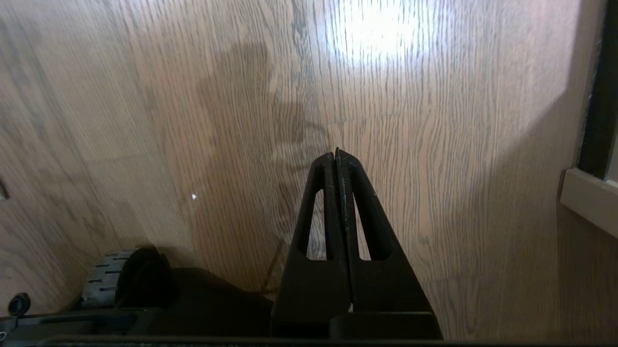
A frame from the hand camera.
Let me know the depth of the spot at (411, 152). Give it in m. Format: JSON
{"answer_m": 0.465}
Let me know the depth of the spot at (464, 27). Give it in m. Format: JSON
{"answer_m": 0.405}
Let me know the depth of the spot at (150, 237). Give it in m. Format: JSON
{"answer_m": 0.532}
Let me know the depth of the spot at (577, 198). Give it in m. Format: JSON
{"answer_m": 0.458}
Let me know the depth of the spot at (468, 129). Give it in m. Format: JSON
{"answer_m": 0.452}
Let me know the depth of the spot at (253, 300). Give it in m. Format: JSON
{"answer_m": 0.560}
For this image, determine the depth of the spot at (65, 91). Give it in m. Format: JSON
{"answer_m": 0.447}
